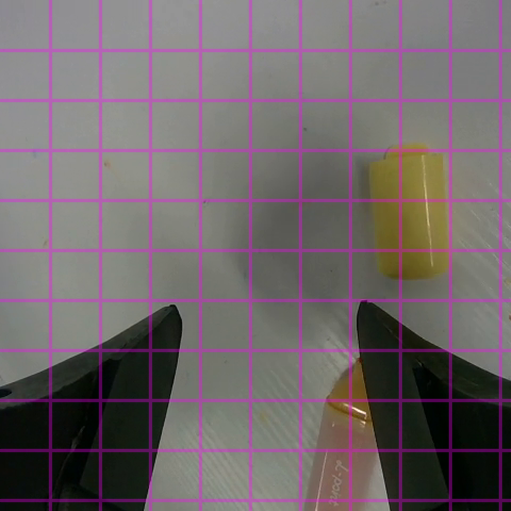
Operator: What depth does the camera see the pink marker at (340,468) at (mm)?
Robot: Maybe 170 millimetres.
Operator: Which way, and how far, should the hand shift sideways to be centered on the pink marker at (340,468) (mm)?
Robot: Something like 28 millimetres right.
